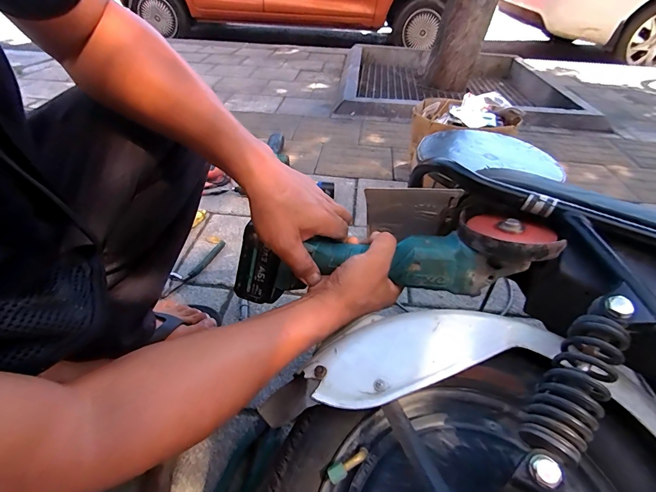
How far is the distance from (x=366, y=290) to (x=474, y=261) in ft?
0.401

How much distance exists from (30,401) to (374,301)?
0.299m

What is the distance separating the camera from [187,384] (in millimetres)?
256

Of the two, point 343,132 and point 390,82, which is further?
point 390,82

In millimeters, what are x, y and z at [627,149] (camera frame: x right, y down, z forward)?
(1133, -363, 1315)

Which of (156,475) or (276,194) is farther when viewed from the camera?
(156,475)

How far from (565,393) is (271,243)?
11.34 inches

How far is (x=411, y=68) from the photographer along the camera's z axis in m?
2.131

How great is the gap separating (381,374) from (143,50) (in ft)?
1.291

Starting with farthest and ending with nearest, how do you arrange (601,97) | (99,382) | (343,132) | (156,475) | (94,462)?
1. (601,97)
2. (343,132)
3. (156,475)
4. (99,382)
5. (94,462)

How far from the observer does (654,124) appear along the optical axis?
1568mm

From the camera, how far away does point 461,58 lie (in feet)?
6.027

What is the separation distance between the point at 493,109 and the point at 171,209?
93.9cm

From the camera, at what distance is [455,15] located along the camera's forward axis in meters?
1.692

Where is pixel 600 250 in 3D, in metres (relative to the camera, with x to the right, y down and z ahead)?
(0.272, 0.005, 0.347)

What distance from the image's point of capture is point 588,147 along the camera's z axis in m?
1.343

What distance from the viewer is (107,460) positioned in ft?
0.717

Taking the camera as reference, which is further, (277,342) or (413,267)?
(413,267)

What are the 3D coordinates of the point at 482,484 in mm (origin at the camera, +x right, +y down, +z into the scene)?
(130, 201, 294)

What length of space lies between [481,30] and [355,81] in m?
0.703

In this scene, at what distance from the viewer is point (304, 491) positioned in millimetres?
315

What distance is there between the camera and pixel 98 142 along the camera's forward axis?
386 millimetres

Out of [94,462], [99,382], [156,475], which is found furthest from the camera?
[156,475]
